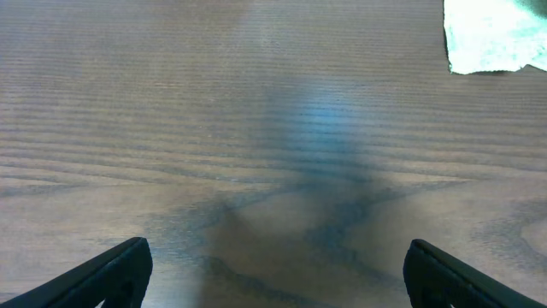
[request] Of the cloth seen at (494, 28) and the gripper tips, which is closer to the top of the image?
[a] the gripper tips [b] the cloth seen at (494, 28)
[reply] b
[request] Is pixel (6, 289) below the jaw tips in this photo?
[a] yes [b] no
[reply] a
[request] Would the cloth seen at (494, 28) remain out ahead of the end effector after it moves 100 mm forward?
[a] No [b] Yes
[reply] b
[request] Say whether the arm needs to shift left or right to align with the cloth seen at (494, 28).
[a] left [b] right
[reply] b
